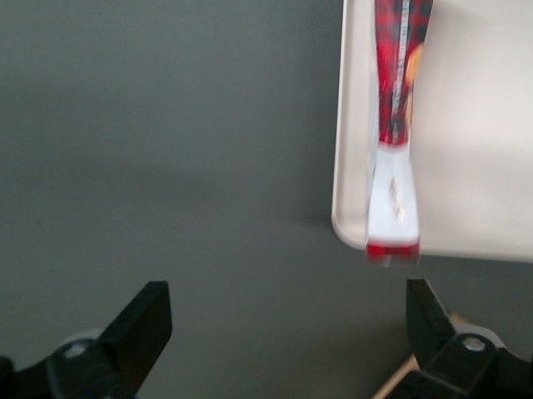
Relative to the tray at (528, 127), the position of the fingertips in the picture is lower.
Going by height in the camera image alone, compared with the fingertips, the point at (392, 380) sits lower.
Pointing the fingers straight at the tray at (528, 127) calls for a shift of 0.209 m to the right and 0.042 m up.
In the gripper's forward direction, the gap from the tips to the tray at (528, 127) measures 0.215 m.
